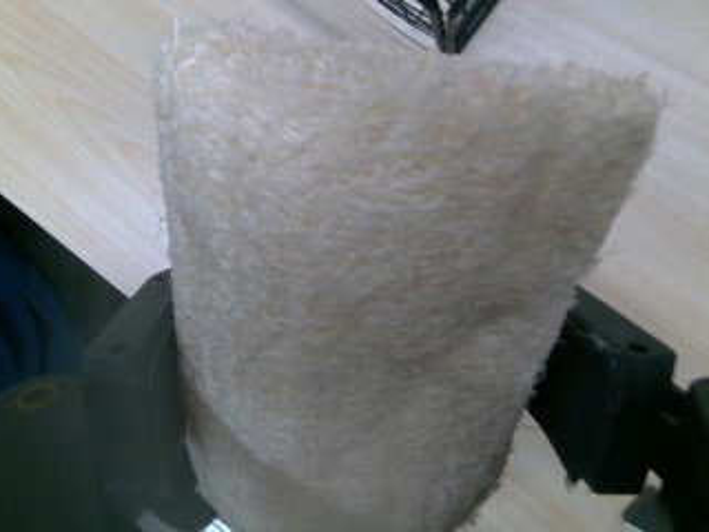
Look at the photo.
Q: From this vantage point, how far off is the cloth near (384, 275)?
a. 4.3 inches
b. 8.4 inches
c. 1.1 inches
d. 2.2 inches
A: d. 2.2 inches
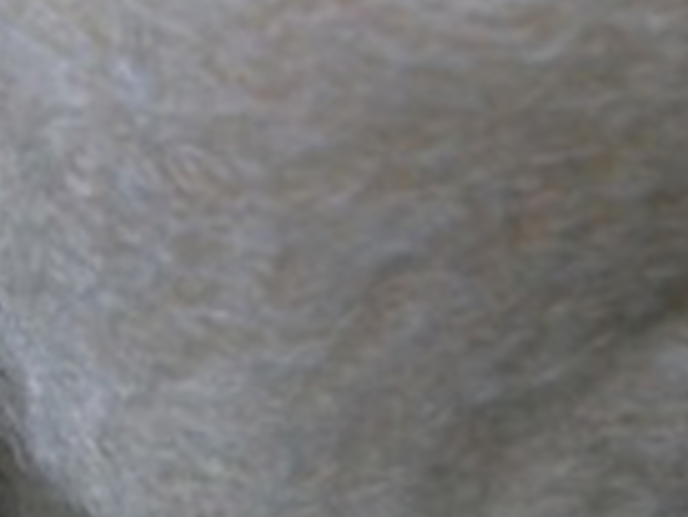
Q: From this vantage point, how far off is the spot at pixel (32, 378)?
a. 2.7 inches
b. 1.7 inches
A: a. 2.7 inches
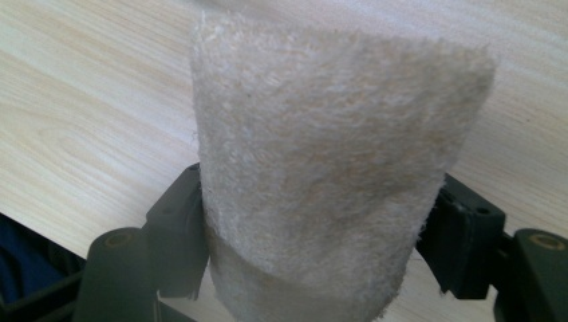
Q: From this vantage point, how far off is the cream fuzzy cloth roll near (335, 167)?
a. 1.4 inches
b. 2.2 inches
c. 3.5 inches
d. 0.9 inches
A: b. 2.2 inches
